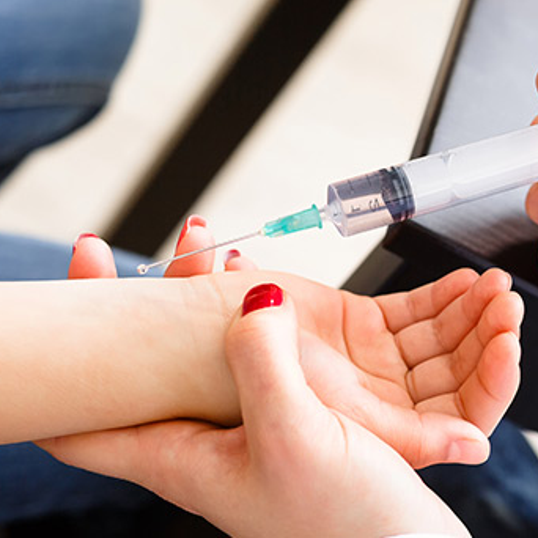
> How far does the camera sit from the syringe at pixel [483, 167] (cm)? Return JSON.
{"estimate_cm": 36}
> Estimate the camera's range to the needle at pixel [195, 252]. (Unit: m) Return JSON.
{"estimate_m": 0.38}
